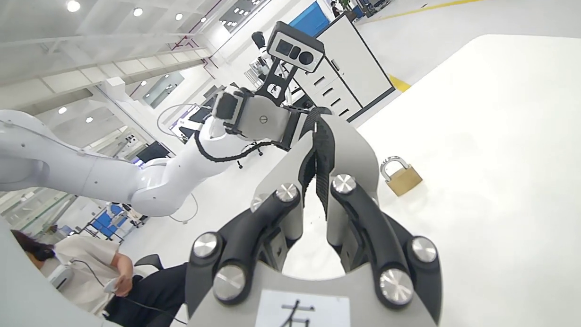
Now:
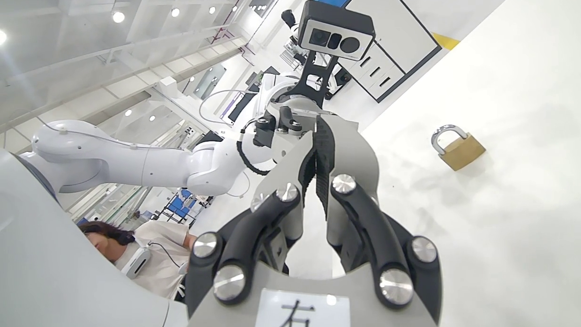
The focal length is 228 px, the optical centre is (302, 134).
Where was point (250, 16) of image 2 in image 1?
[218, 30]
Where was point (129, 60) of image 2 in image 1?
[75, 53]
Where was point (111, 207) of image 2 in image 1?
[24, 217]
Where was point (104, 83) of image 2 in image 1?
[41, 74]
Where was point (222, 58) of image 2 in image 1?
[182, 67]
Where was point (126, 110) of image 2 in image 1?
[61, 106]
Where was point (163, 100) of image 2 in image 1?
[106, 101]
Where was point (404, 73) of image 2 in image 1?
[362, 107]
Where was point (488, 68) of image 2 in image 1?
[428, 112]
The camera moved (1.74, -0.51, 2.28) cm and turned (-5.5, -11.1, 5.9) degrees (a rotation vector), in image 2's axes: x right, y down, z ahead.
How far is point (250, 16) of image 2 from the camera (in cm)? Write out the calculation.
Same point in image 1: (218, 30)
Lens distortion: small
Corrected for the turn = (218, 30) rotated by (5.5, 11.1, -5.9) degrees = (252, 16)
Shift in x = 252 - 250 = 2 px, too small to triangulate
Depth ≈ 582.3 cm
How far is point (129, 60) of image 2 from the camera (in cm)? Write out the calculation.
Same point in image 1: (75, 53)
Lens distortion: too large to triangulate
Depth ≈ 410.2 cm
